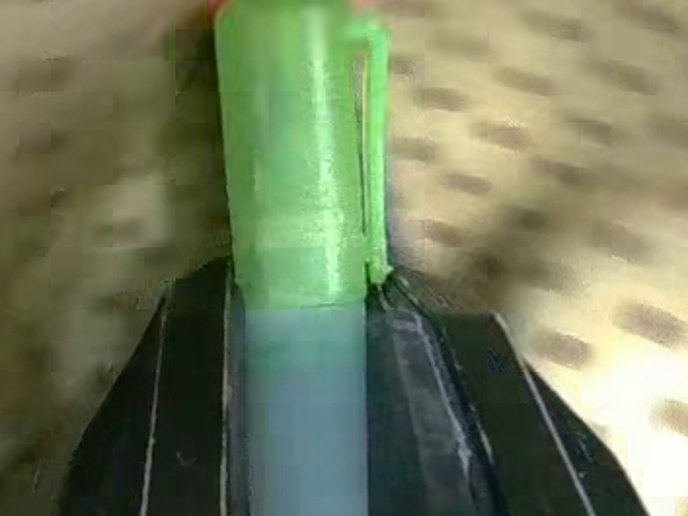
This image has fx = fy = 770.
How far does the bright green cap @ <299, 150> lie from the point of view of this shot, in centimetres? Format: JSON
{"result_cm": 8.6}
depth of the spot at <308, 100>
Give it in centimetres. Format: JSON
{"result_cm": 8.6}
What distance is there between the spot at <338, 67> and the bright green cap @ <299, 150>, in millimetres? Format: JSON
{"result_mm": 11}
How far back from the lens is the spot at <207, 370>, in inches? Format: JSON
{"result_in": 2.8}
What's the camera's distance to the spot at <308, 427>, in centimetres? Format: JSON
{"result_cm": 8.3}
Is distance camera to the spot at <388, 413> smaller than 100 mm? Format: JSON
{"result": true}
